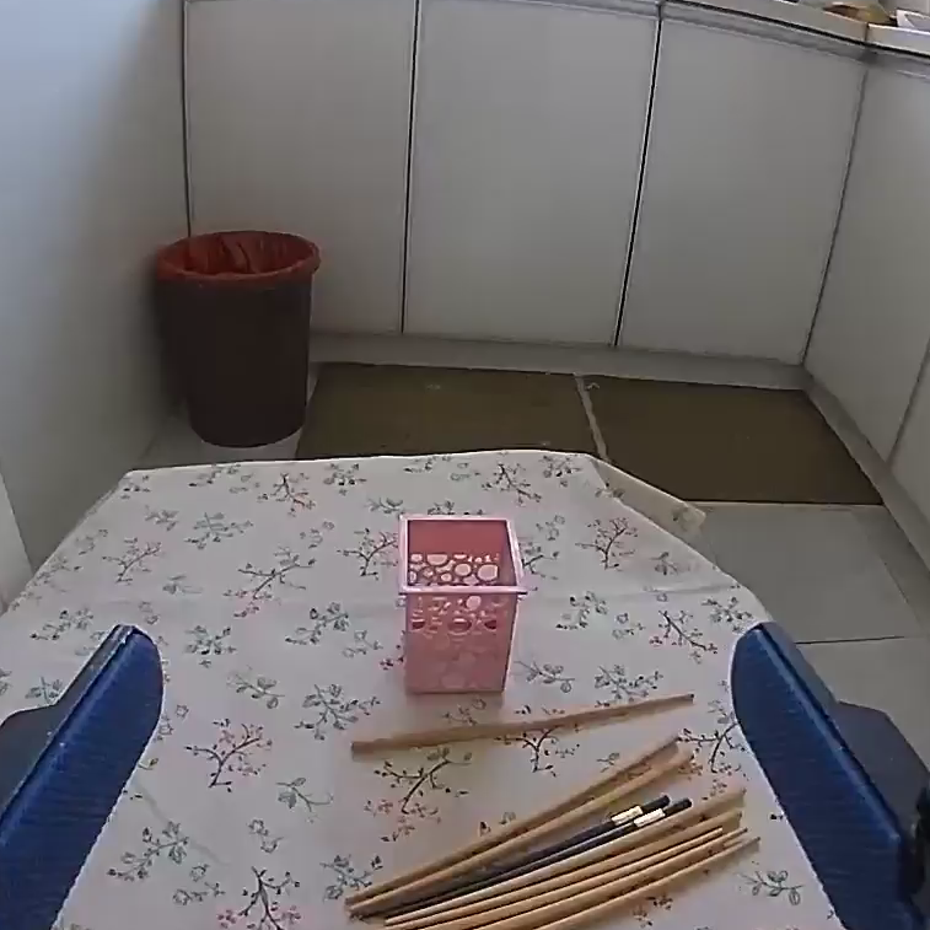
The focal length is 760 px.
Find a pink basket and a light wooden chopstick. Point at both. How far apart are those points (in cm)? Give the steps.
Pink basket: at (455, 645), depth ~ 46.6 cm
Light wooden chopstick: at (606, 711), depth ~ 47.9 cm
Gap in the image plane ~ 11.5 cm
Depth gap = 47.9 - 46.6 = 1.3 cm
Total distance = sqrt(gap in the image plane**2 + depth gap**2) = sqrt(11.5**2 + 1.3**2) = 11.6 cm
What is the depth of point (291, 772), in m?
0.427
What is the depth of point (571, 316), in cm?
138.0
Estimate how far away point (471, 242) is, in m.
1.303
